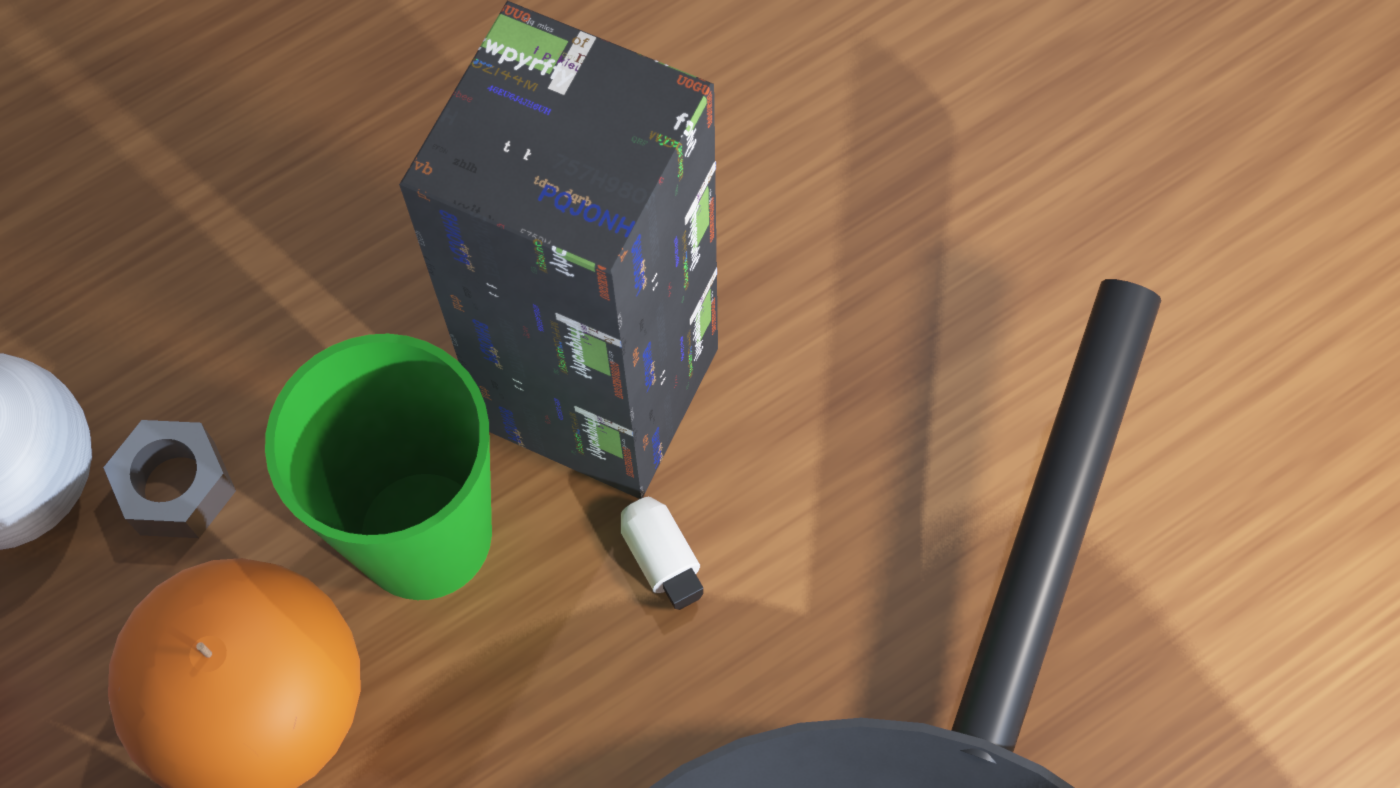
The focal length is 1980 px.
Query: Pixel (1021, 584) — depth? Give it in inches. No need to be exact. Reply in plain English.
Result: 26 inches or so.
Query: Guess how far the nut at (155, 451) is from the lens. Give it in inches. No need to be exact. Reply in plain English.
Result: Close to 29 inches.
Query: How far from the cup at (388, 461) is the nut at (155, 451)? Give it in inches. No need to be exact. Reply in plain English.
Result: I'd say 4 inches.
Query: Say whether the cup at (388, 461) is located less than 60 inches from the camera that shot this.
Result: yes
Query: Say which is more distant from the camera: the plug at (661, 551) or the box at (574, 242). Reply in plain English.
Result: The plug, it's more distant.
